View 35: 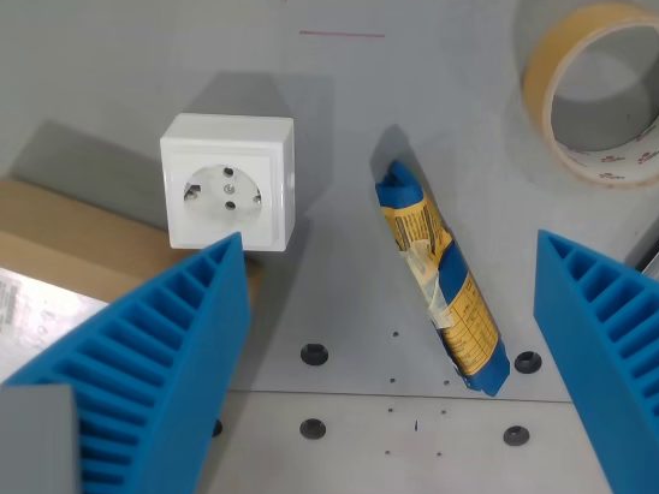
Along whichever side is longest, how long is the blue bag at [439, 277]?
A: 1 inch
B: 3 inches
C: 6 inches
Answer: C: 6 inches
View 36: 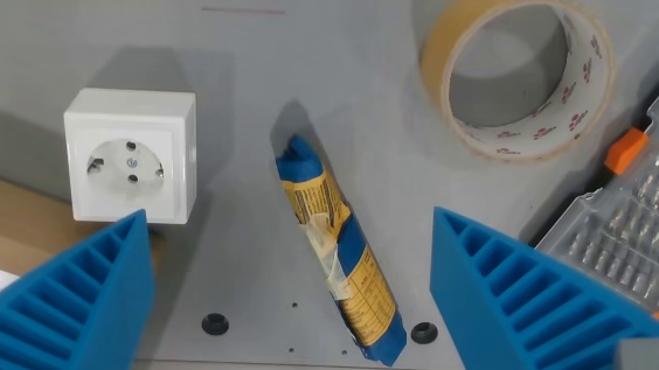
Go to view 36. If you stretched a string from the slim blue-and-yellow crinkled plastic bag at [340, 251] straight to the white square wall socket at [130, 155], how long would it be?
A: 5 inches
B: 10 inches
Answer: A: 5 inches
